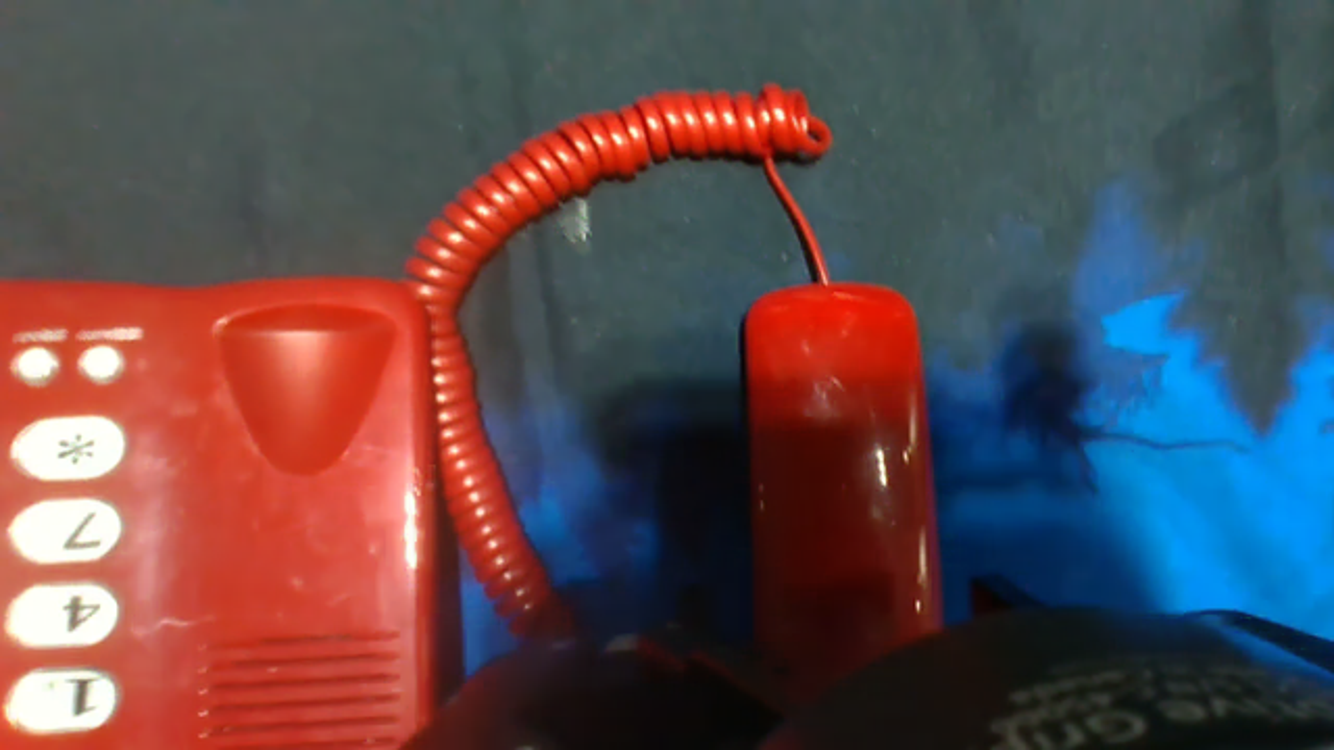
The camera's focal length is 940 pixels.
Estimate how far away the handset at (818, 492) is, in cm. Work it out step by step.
True size ~ 4.6 cm
Endpoints: (754, 495), (933, 488)
Size in the image = sqrt((933 - 754)**2 + (495 - 488)**2) = 179 px
Distance = focal length * true size / size in the image = 940 * 4.6 / 179 = 24.2 cm
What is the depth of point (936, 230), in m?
0.266
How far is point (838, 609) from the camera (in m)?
0.237
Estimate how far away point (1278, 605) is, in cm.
28.3
